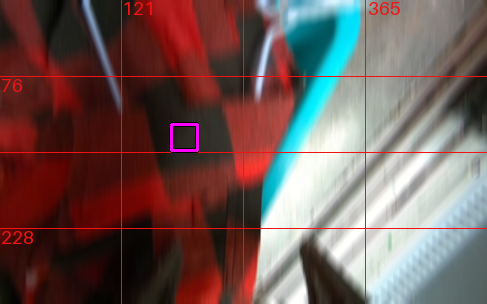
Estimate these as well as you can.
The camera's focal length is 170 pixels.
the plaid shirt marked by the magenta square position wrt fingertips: 30 mm left, 54 mm up and 20 mm forward
